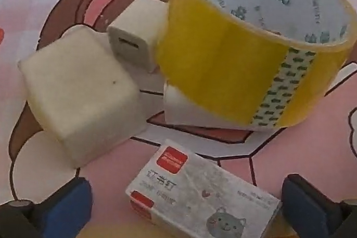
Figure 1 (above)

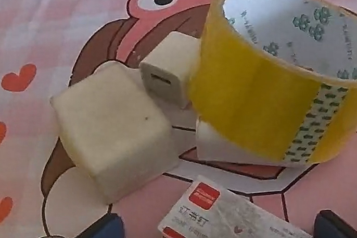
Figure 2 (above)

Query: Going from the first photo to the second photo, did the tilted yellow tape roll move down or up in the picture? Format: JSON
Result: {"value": "down"}
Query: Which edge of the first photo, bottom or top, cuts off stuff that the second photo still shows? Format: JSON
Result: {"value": "top"}
